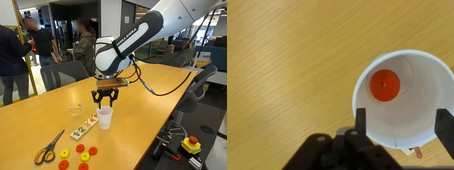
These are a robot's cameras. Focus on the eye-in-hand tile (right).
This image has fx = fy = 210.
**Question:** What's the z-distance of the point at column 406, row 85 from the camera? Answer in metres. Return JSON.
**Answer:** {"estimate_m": 0.271}

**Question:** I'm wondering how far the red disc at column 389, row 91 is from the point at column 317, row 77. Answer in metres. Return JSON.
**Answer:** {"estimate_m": 0.100}

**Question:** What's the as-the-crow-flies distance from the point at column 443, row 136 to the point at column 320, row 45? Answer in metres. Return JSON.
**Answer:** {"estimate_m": 0.186}

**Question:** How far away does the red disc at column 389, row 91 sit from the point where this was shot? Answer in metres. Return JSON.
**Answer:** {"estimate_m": 0.244}

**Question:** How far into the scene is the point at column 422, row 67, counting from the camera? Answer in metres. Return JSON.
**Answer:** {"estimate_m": 0.224}

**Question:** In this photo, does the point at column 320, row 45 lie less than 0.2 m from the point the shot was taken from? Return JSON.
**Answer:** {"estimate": false}

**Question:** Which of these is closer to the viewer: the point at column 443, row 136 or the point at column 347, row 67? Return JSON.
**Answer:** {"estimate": "point at column 443, row 136"}

